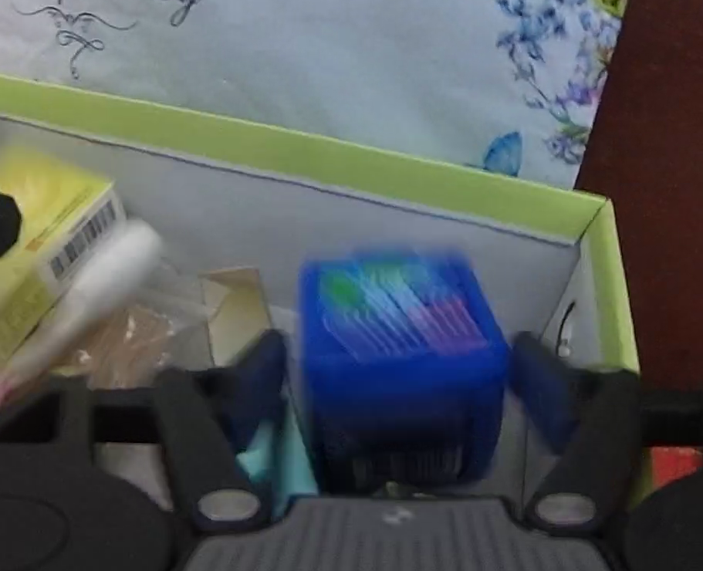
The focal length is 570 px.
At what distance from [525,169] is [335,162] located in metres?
0.068

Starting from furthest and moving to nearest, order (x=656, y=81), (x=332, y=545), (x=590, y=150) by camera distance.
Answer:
1. (x=590, y=150)
2. (x=656, y=81)
3. (x=332, y=545)

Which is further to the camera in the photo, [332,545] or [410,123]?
[410,123]

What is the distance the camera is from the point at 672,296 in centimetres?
20.5

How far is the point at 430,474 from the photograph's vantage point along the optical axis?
13.5 centimetres

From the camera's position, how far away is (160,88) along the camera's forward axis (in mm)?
234

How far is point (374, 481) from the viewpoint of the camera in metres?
0.133

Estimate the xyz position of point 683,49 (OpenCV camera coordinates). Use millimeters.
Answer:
(107, -73, 151)

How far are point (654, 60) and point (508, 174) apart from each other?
67 mm

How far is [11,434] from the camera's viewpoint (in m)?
0.074

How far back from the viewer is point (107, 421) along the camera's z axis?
0.085 m

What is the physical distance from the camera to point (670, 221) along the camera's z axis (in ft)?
0.614

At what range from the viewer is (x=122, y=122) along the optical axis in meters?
0.201

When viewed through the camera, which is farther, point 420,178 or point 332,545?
point 420,178

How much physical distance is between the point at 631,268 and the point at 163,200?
0.606ft

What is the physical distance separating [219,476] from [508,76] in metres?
0.161

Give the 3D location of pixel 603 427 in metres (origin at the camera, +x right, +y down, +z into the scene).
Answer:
(0.035, 0.021, 0.075)
